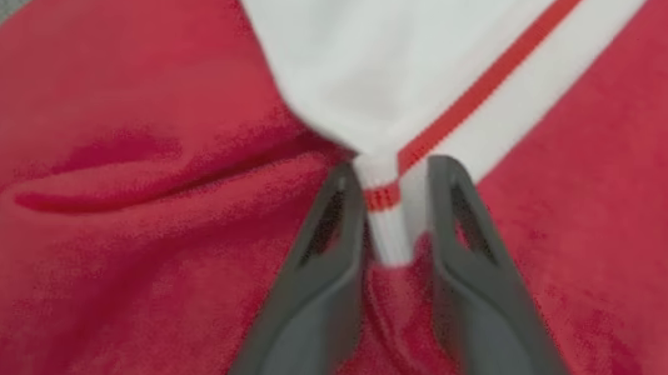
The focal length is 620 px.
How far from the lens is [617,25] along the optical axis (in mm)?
106

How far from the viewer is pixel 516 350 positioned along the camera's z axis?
0.223ft

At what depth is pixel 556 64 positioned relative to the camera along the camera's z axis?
0.343 ft

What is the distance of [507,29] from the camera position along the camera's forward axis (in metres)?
0.11

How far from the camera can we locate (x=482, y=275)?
7.7cm
